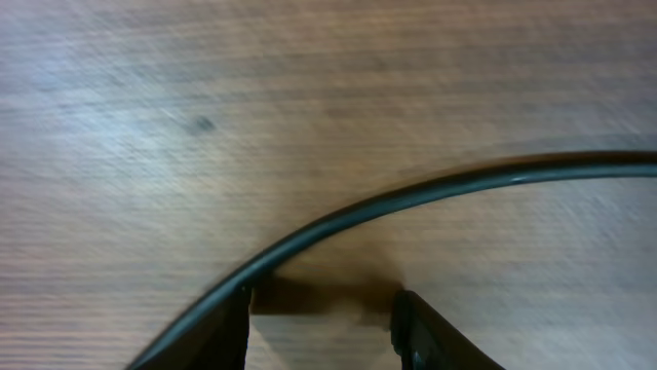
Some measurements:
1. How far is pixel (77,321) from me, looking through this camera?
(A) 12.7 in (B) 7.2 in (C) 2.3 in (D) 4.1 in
D
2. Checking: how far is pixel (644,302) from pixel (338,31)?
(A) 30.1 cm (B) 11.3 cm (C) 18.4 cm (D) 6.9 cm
B
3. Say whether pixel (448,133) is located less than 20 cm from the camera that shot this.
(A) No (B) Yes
B
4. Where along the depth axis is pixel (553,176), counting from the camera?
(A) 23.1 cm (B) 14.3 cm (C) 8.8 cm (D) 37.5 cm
C
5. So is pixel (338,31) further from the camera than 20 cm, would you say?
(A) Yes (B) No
B
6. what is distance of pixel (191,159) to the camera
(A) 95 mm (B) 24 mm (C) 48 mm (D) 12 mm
A
